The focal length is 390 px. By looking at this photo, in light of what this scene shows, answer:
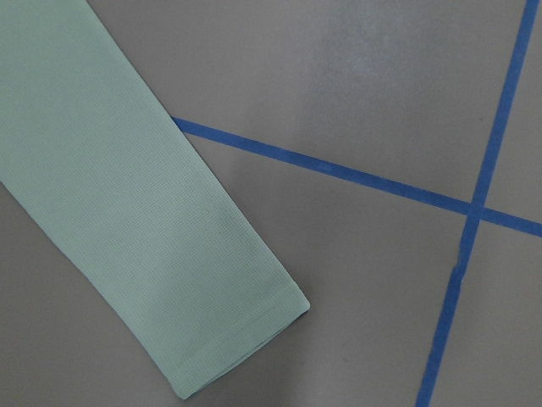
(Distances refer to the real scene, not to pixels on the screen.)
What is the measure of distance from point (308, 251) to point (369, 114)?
120 mm

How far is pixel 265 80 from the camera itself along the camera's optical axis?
323mm

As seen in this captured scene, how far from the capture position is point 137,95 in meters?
0.329

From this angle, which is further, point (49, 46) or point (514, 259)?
point (49, 46)

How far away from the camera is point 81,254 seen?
12.60 inches

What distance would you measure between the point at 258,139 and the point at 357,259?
0.406 feet

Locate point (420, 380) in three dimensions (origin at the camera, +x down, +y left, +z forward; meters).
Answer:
(0.134, -0.112, 0.295)

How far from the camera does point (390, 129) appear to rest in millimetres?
313

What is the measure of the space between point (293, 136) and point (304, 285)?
0.119m

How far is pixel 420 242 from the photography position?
0.996 feet

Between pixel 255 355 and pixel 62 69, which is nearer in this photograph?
pixel 255 355

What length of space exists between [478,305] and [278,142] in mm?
199

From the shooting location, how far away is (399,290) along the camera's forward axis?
11.87 inches

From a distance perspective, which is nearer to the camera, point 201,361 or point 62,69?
point 201,361

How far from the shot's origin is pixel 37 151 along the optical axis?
1.086ft

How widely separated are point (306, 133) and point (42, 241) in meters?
0.235

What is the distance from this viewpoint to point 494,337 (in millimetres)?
294

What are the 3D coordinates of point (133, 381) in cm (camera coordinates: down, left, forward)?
(14.2, 10.9, 30.9)

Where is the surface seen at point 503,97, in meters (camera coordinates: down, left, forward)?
(-0.083, -0.183, 0.309)

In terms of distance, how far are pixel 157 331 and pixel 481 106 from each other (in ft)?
1.026

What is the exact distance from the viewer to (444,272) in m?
0.300
